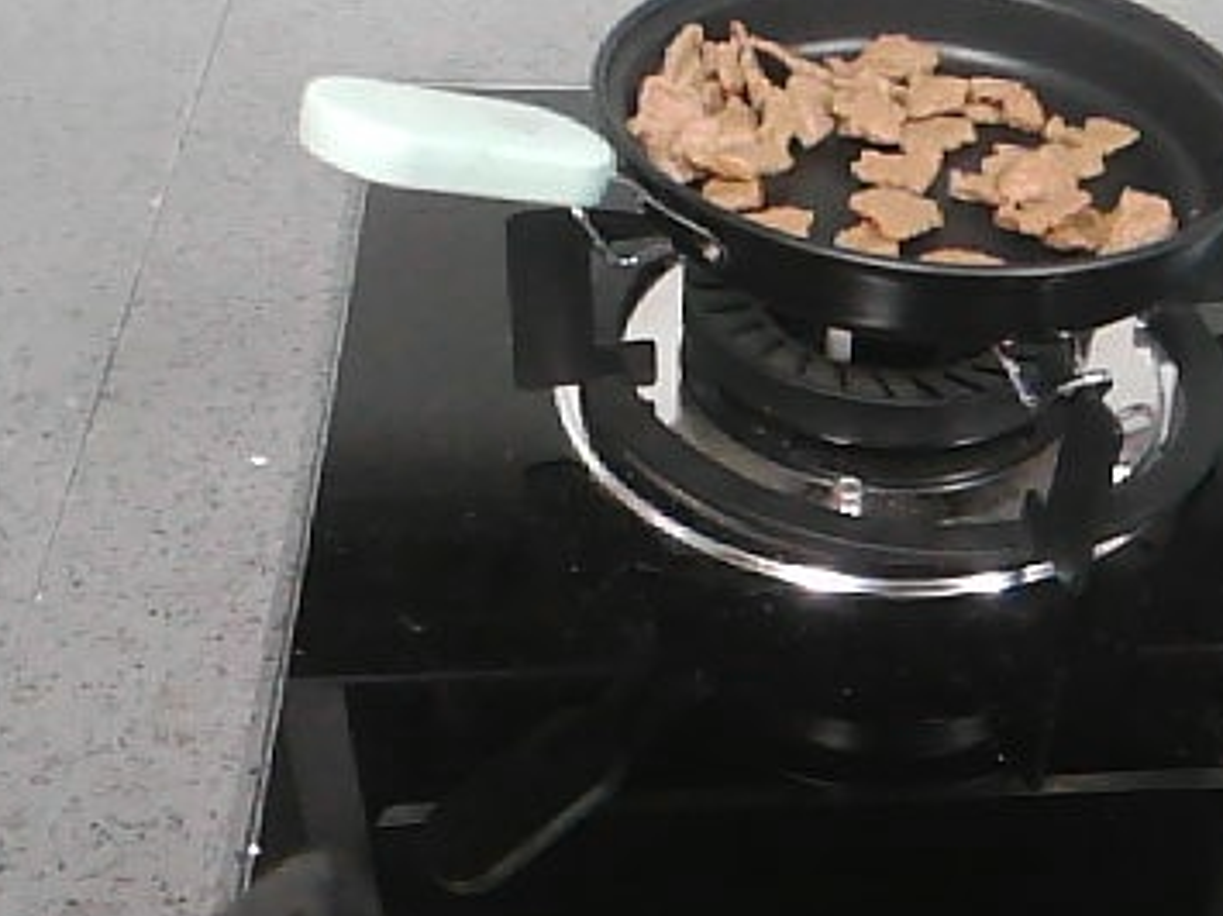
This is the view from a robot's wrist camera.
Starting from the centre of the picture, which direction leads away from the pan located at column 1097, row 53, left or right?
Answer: Left.
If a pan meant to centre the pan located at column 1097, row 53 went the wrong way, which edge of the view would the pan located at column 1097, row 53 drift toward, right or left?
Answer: Right.
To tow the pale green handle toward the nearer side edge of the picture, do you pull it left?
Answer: Yes.
